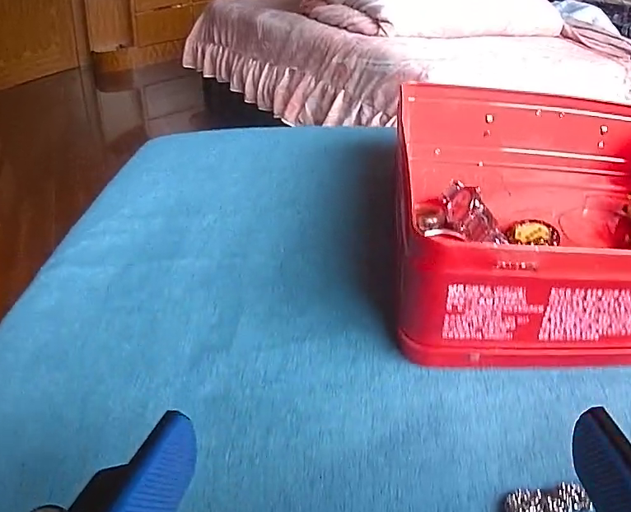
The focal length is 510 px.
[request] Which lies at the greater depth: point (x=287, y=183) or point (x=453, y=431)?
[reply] point (x=287, y=183)
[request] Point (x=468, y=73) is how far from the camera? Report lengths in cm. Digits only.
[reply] 93.0
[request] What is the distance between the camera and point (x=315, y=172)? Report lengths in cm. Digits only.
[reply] 38.7
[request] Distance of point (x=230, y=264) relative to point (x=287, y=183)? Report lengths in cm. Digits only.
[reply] 10.4
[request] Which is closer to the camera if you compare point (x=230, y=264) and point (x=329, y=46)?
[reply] point (x=230, y=264)
